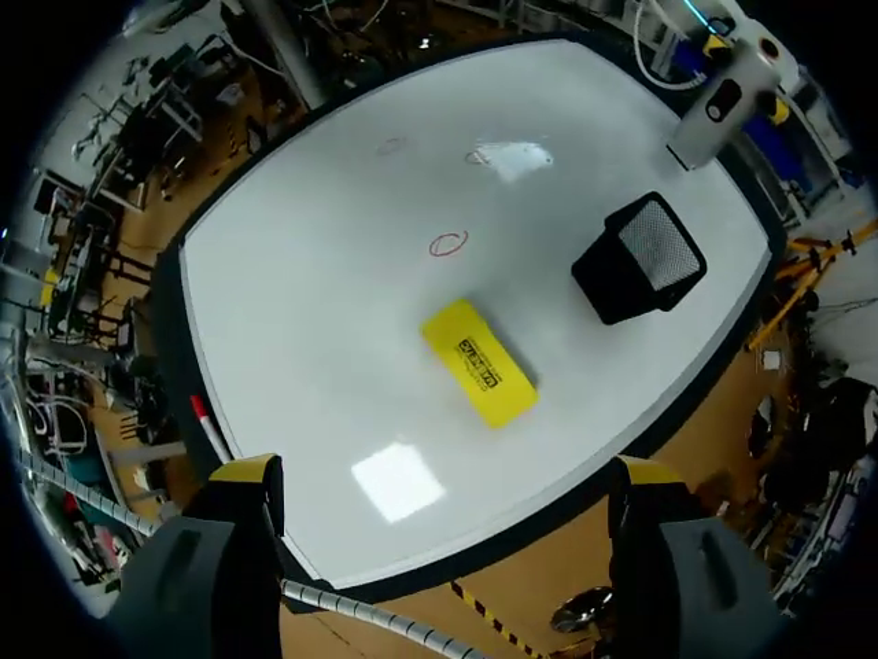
the yellow eraser measured length - 108 millimeters.
the yellow eraser - width - 46 millimeters.
estimated depth of the yellow eraser - 232 millimeters.
